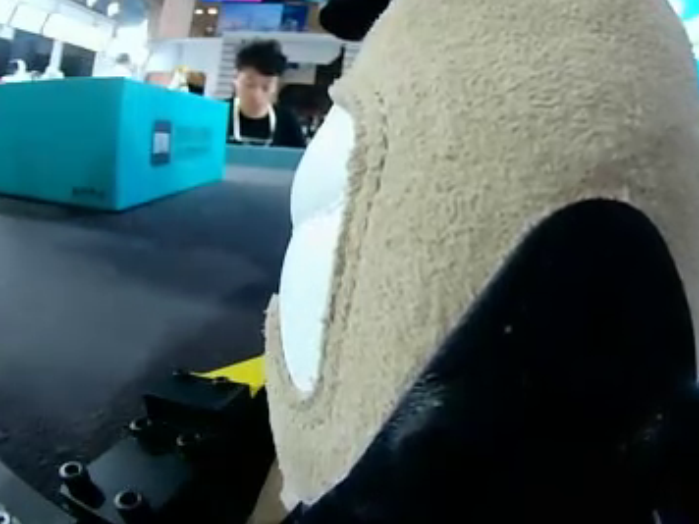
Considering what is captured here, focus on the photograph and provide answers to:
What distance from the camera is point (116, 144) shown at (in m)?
0.379

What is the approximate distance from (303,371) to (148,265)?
237 millimetres

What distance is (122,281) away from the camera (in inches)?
9.26

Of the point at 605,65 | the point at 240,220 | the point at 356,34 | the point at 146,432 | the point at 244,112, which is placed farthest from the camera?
the point at 244,112

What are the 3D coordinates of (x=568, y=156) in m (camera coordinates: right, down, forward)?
(0.033, -0.016, 0.056)

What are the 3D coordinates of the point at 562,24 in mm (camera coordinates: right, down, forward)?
(35, -40, 55)

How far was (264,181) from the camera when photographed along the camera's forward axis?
758mm

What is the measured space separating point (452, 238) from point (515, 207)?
1.1cm

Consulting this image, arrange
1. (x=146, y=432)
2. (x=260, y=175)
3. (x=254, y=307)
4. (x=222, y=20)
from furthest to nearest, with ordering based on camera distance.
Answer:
(x=222, y=20) → (x=260, y=175) → (x=254, y=307) → (x=146, y=432)

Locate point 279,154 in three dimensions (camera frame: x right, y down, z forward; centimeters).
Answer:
(-20.1, -29.0, 112.2)

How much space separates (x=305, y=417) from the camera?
7.3 centimetres

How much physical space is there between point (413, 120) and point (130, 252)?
0.292m

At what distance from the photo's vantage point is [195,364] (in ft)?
0.543

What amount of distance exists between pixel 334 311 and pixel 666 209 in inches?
2.36

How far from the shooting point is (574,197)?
0.056m

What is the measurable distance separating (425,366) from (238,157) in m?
1.116

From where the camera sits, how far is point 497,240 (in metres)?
0.058

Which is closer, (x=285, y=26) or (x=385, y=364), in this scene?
(x=385, y=364)

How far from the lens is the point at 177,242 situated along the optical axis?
1.088 ft

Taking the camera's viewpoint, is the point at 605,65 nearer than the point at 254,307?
Yes

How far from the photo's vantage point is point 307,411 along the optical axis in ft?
0.238

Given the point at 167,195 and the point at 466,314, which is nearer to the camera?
the point at 466,314

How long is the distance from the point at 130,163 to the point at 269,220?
176 millimetres
